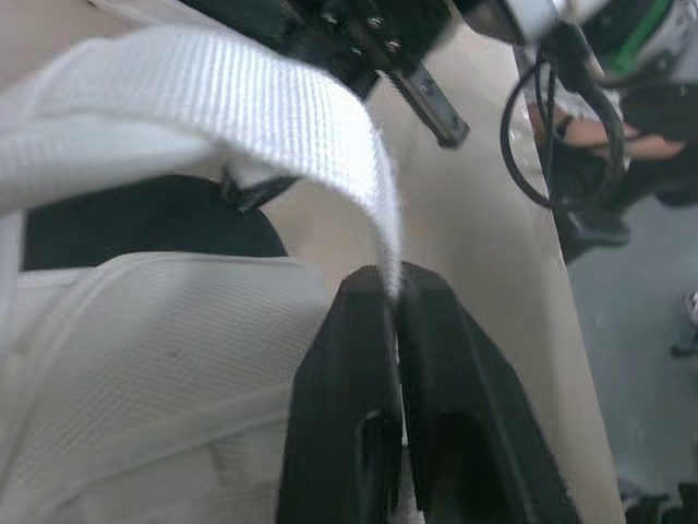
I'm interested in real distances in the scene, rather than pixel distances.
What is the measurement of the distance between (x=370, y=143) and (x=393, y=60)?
3.53 inches

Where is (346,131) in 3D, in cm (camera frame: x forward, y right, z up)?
(7.4, -0.1, 2.2)

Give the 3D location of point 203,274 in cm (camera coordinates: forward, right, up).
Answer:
(11.3, -3.9, -0.5)

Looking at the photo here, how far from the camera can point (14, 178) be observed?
6.6cm

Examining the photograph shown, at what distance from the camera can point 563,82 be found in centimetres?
16.7

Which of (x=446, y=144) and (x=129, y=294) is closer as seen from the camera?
(x=129, y=294)

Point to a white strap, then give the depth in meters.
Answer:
[219, 98], 0.066 meters

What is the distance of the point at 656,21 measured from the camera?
0.23 metres

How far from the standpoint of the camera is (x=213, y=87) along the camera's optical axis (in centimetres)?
6.6

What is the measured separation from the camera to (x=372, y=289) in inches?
2.99

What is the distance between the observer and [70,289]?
10.2cm

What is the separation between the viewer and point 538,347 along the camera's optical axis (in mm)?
244

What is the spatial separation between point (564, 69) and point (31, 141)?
6.57 inches

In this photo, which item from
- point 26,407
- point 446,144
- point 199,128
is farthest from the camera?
point 446,144

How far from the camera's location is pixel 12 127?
2.59 inches

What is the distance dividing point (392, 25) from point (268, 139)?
0.10 meters

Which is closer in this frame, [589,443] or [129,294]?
[129,294]

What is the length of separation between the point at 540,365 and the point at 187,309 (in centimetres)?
20.2
